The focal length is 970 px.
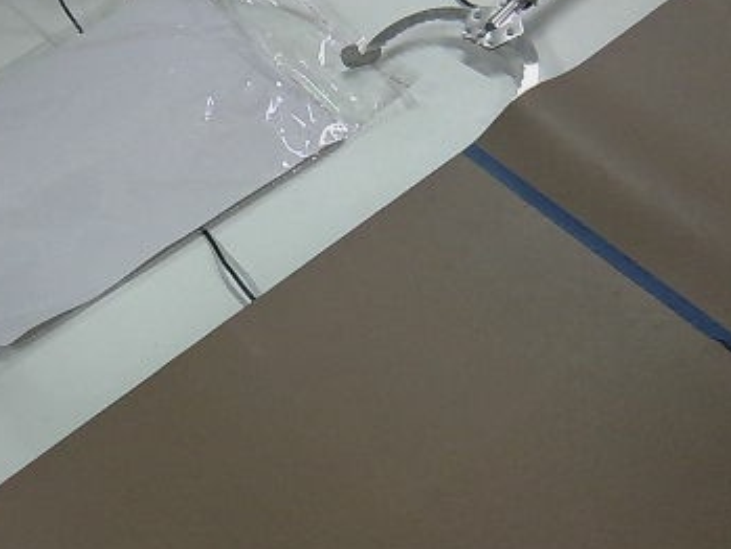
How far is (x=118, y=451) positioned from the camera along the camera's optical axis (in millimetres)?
540

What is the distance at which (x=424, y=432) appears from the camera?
519mm

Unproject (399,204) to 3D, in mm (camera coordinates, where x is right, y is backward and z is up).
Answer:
(21, -614, 44)

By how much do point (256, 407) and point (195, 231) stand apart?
0.842ft

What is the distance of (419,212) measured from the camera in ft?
1.993

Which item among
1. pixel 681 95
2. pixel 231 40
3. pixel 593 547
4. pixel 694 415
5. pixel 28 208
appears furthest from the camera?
pixel 231 40

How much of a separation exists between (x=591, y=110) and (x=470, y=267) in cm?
14.0

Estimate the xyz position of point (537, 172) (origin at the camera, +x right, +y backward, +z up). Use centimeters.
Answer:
(10.5, -61.1, 6.2)

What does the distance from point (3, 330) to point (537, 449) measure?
1.428 feet

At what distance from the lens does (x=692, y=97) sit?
0.627m

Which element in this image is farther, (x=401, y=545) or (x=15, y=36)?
(x=15, y=36)

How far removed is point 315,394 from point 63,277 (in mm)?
304

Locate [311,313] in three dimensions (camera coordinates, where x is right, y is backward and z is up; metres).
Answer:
(-0.032, -0.576, -0.023)

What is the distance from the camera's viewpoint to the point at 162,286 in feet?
2.425

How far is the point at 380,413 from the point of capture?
0.529m

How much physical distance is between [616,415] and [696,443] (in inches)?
1.58

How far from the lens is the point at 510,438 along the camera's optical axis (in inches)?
20.02

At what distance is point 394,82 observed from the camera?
830mm

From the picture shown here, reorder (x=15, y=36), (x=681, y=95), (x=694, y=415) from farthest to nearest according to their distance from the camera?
(x=15, y=36) > (x=681, y=95) > (x=694, y=415)

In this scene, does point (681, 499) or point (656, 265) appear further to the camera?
point (656, 265)

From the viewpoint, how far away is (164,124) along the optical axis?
0.838m

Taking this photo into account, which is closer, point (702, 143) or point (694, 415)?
point (694, 415)

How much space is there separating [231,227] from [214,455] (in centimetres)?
27.2
